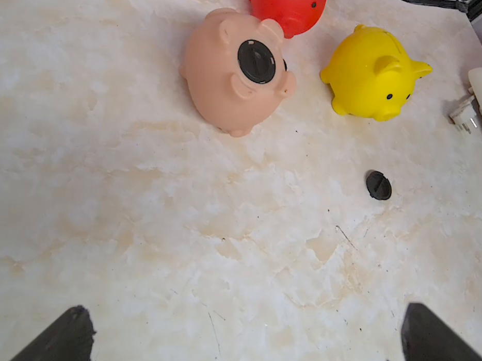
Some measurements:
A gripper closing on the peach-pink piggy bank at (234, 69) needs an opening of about 11.4 cm.
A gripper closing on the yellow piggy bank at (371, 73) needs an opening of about 10.8 cm.
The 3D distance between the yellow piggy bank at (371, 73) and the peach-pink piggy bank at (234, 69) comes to 19.7 cm.
